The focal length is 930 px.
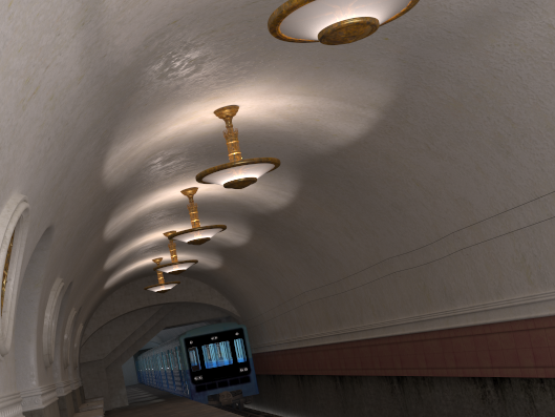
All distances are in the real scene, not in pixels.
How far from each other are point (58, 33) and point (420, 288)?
9.35 metres

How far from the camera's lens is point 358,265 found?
16145mm

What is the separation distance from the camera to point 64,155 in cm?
797

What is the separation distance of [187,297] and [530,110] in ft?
71.6

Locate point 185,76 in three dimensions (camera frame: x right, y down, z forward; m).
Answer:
(-0.90, -1.27, 9.06)

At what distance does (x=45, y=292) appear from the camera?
11.3m

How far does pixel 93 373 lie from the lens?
99.5ft

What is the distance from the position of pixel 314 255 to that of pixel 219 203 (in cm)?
219

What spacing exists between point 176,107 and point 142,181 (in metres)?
3.30

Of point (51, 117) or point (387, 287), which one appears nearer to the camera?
point (51, 117)

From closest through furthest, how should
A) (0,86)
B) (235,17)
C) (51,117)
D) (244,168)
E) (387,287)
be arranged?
(0,86) → (51,117) → (235,17) → (244,168) → (387,287)

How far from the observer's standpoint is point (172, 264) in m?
19.8

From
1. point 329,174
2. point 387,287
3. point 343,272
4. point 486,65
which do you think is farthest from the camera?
point 343,272

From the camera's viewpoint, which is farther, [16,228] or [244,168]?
[244,168]

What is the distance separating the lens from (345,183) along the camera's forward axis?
13.6 metres

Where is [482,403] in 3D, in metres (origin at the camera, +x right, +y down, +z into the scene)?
(2.75, 2.63, 12.66)

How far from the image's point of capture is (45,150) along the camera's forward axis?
7.06 m

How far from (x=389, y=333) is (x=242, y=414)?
15298 mm

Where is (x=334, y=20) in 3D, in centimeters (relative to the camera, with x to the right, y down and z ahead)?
(35, -117, 598)

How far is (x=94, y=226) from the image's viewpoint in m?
13.5

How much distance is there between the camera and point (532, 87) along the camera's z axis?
853 cm

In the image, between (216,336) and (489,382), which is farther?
(216,336)

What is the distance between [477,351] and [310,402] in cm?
1145
